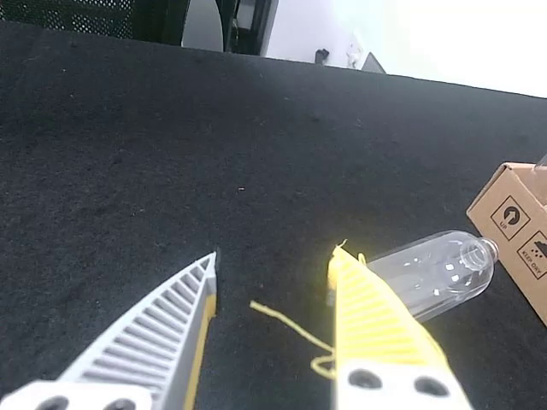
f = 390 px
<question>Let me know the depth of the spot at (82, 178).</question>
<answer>24.5 cm</answer>
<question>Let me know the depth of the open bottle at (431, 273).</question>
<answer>23.9 cm</answer>
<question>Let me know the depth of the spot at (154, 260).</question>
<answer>21.6 cm</answer>
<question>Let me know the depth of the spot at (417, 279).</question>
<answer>23.3 cm</answer>
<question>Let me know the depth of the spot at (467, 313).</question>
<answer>23.9 cm</answer>
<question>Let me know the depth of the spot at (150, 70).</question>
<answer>34.7 cm</answer>
